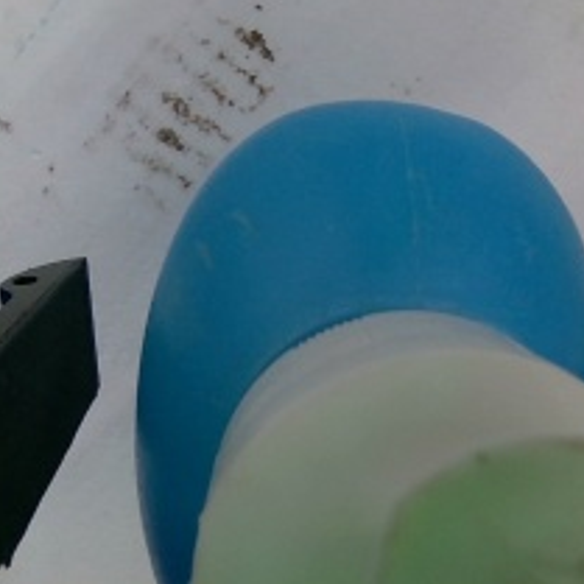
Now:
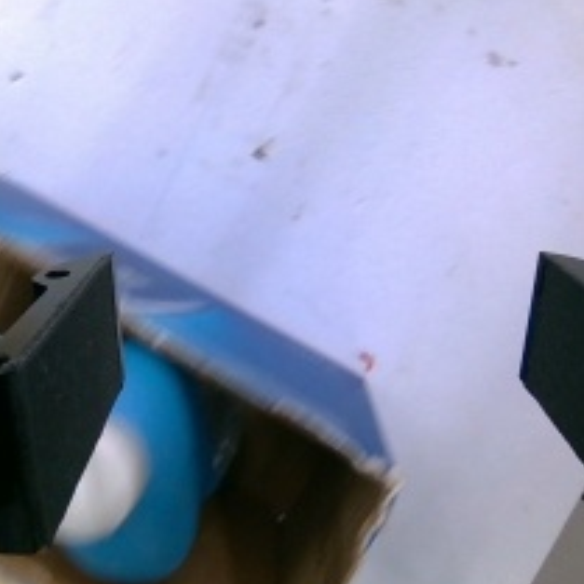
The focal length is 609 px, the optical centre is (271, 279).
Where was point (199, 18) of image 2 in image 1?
out of view
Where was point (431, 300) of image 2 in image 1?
out of view
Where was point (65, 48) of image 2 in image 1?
out of view
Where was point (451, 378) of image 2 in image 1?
out of view
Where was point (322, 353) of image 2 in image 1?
out of view
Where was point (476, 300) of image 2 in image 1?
out of view
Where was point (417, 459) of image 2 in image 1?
out of view
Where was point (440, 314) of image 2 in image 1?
out of view
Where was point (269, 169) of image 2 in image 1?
out of view
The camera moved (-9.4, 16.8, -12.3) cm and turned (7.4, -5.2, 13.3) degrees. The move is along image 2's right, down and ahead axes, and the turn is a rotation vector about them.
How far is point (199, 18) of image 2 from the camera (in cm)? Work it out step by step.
Match in image 1: out of view, so can't triangulate
Depth ≈ 35.5 cm
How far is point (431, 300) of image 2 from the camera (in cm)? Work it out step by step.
Match in image 1: out of view, so can't triangulate
Depth ≈ 35.1 cm
